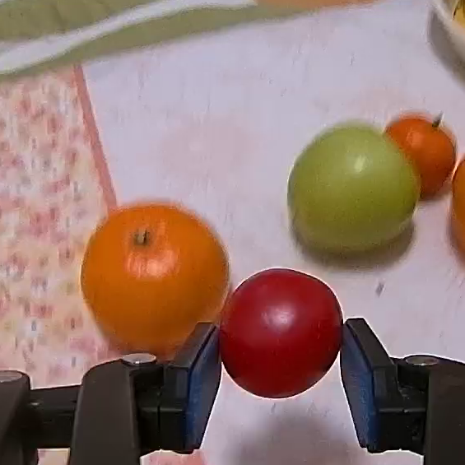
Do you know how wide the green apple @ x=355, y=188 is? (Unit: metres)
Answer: 0.054 metres
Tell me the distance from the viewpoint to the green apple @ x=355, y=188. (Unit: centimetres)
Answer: 24.4 centimetres
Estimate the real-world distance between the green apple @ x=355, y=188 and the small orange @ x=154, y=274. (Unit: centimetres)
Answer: 8.6 centimetres
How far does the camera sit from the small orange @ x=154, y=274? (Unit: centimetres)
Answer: 21.7 centimetres
